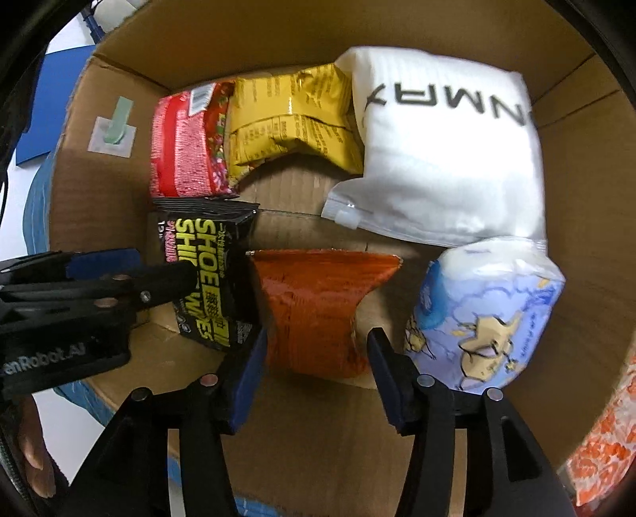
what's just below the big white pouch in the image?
A blue and white pack with a cartoon print is just below the white pouch.
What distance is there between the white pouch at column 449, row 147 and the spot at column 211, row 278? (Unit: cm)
15.1 cm or so.
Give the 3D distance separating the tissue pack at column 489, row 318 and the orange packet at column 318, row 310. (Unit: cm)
My estimate is 7.3 cm.
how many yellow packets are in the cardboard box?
There is one yellow packet in the box.
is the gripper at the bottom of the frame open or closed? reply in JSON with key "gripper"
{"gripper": "open"}
